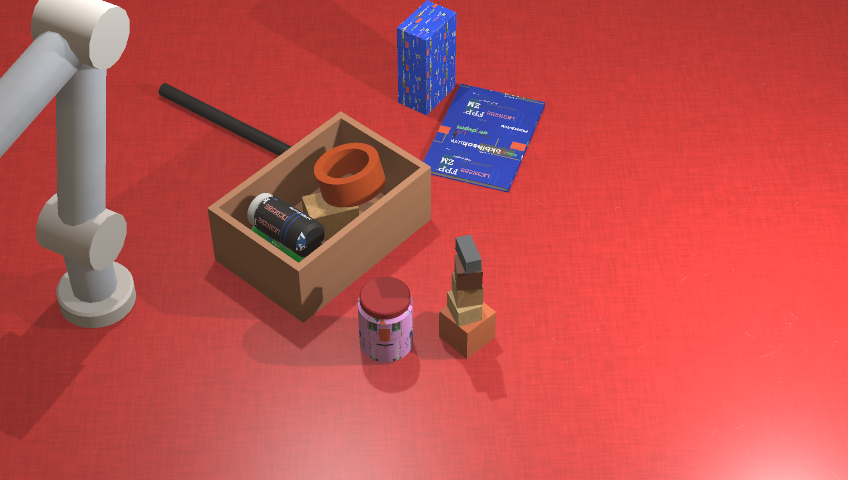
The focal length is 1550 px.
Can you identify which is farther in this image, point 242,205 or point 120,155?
point 120,155

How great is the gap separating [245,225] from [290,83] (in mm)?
399

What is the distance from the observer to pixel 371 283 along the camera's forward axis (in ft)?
7.58

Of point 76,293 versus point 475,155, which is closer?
point 76,293

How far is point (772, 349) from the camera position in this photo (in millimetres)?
2371

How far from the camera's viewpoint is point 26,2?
9.701 ft

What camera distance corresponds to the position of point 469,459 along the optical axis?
7.323 ft

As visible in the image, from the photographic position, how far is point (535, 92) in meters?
2.78

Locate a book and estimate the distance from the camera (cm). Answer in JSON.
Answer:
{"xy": [484, 137], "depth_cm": 268.3}

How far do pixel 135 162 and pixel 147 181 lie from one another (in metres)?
0.05

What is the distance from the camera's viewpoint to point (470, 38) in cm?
288.1

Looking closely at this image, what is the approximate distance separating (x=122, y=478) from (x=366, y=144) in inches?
26.34

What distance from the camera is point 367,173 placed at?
2.45 meters

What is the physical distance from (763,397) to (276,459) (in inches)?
28.63

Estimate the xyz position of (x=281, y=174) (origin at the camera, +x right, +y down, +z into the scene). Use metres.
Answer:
(-0.230, -0.106, 2.502)

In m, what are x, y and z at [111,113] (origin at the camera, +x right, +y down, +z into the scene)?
(-0.553, -0.224, 2.741)

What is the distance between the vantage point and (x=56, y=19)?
209.8 cm

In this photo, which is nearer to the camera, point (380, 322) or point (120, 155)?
point (380, 322)
